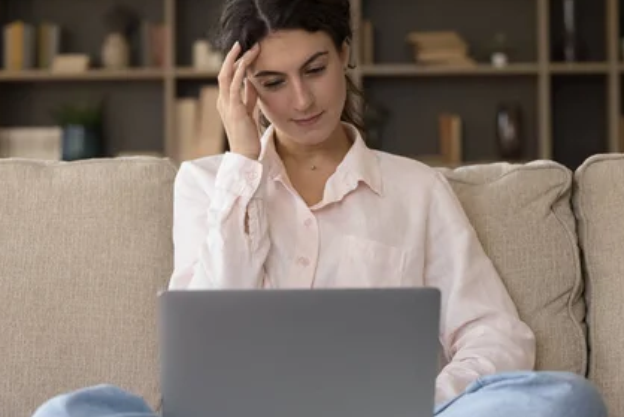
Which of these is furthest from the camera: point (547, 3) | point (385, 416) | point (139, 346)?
point (547, 3)

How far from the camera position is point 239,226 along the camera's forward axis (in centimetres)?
201

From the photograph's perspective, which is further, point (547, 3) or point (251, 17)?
point (547, 3)

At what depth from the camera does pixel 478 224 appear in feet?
7.10

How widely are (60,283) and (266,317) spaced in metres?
0.67

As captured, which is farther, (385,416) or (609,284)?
(609,284)

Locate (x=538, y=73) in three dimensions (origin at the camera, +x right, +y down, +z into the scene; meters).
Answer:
(0.86, -0.51, 5.09)

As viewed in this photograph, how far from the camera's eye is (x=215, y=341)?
1534 millimetres

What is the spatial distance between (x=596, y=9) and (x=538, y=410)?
12.7 ft

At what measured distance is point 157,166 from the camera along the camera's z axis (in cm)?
224

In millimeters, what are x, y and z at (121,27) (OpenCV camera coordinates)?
(-751, -713, 5297)

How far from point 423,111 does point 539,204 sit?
124 inches

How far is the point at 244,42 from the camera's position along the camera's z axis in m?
2.20

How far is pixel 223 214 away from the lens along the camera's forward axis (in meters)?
2.02

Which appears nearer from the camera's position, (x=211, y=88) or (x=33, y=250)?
(x=33, y=250)

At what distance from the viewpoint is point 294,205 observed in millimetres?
2106

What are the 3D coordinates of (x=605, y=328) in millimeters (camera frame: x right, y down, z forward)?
(459, 187, 2091)

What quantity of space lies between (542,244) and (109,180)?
71cm

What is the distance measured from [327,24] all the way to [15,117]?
11.1 ft

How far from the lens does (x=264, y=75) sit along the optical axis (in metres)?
2.19

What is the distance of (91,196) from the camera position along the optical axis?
2172 mm

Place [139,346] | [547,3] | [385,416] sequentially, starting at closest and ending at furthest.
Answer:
[385,416]
[139,346]
[547,3]

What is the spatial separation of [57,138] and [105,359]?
3.27m
